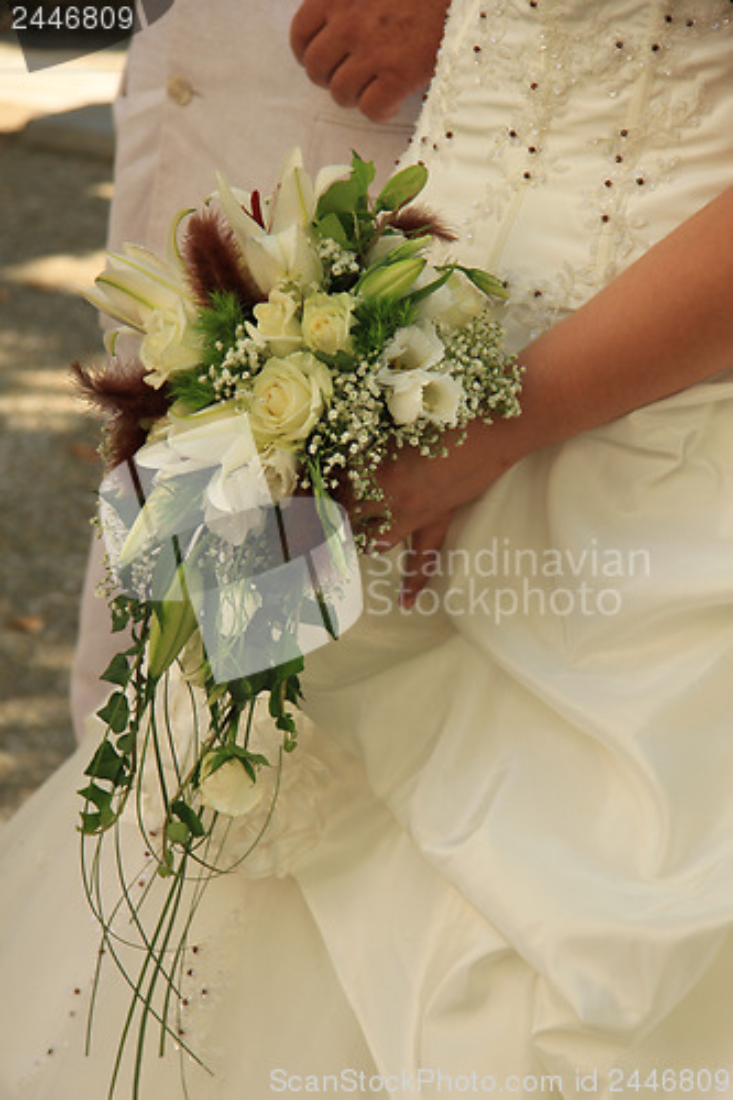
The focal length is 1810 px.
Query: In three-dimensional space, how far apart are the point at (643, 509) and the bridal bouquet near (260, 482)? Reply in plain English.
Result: distance from the point at (643, 509) to the bridal bouquet near (260, 482) is roughly 30 cm
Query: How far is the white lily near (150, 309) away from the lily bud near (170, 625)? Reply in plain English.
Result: The distance of the white lily near (150, 309) from the lily bud near (170, 625) is about 21 cm.
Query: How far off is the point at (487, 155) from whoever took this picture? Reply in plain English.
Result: Seen from the camera, the point at (487, 155) lies at a depth of 132 cm.
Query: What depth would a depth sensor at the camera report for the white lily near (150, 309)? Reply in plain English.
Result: The camera sees the white lily near (150, 309) at a depth of 118 cm.
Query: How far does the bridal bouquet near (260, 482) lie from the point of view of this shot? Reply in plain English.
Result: As far as I can tell, the bridal bouquet near (260, 482) is 112 cm from the camera.
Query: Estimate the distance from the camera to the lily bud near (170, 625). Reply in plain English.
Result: The image puts the lily bud near (170, 625) at a depth of 113 cm.
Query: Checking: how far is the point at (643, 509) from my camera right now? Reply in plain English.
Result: The depth of the point at (643, 509) is 126 cm.
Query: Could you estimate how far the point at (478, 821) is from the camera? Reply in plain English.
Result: The image puts the point at (478, 821) at a depth of 122 cm.
